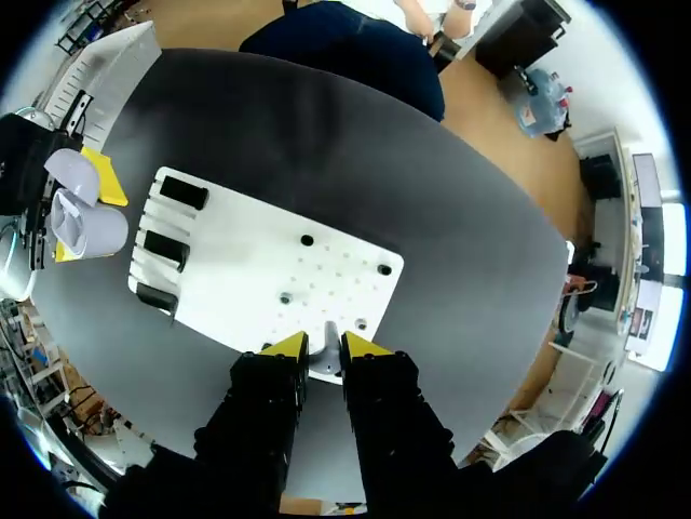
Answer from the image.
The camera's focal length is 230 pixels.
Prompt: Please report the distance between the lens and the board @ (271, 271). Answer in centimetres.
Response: 21.7 cm from the camera.

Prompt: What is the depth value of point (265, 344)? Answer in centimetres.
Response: 21.9 cm, roughly.

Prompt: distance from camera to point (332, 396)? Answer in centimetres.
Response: Around 23.7 cm.

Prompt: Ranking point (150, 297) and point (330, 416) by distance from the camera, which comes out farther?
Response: Point (330, 416) lies farther out.

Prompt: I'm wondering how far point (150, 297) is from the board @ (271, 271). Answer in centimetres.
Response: It's about 14.2 cm.

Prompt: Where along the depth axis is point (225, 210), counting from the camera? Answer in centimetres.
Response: Approximately 20.9 cm.

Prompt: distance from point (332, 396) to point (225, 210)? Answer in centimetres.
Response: ~24.2 cm

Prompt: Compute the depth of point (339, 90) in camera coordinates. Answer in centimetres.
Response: 22.0 cm from the camera.

